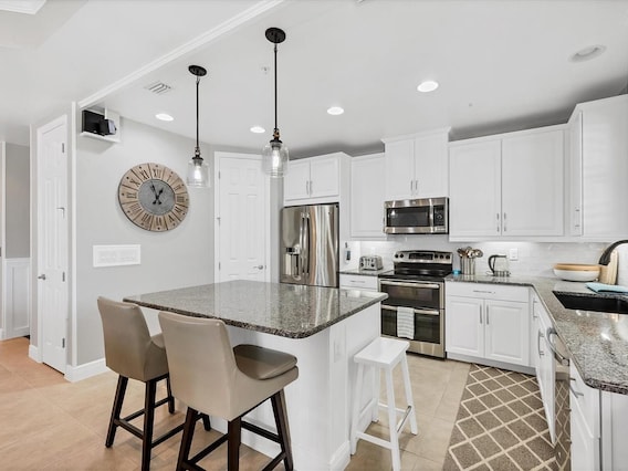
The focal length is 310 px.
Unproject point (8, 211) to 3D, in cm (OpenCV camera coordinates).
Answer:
(-391, -30, 420)

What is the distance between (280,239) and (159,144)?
1.87 metres

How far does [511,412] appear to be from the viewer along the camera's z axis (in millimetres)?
2314

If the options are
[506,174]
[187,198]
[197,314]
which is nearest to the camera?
[197,314]

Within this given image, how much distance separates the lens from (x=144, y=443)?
1.81 m

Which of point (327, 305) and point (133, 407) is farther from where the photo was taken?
point (133, 407)

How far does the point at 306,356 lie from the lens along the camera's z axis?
1.75 metres

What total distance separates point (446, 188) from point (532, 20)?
6.27 feet

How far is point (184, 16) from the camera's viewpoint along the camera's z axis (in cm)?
178

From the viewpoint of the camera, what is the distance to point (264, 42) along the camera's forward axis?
200 cm

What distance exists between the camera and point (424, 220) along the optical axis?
359 cm

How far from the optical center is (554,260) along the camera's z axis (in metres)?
3.23

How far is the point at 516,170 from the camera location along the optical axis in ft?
10.3

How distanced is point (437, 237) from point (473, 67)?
82.2 inches

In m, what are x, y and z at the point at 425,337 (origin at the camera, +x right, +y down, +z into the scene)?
(1.23, 1.13, 3.41)

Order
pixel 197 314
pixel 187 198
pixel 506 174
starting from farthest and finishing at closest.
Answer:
pixel 187 198
pixel 506 174
pixel 197 314

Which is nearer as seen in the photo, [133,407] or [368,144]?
[133,407]

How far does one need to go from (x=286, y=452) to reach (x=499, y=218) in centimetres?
295

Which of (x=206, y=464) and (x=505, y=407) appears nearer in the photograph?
(x=206, y=464)

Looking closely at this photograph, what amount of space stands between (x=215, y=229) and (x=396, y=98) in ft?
8.93

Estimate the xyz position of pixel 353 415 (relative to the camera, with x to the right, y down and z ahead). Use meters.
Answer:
(0.25, 1.11, 1.94)

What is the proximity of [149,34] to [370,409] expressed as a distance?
9.37 ft

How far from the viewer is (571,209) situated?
2.86m
